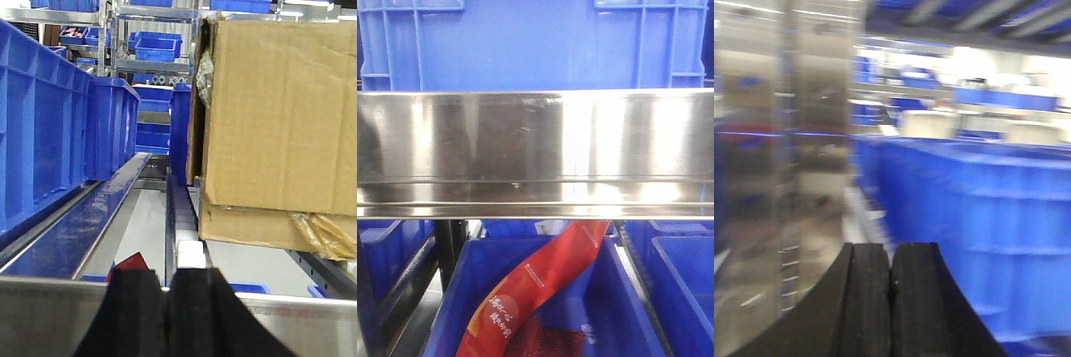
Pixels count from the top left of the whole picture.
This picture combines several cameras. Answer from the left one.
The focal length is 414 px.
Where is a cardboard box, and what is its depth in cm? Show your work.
Position in the image: (314, 117)
Edges: (308, 251), (313, 23)
Apparent span = √((313 − 308)² + (251 − 23)²) = 228 px
True span ≈ 18.6 cm
Distance from the camera = focal length × true span ÷ apparent span = 414 × 18.6 ÷ 228 = 33.8 cm
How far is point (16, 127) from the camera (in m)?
0.348
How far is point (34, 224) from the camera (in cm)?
39.8
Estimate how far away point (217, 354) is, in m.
0.083
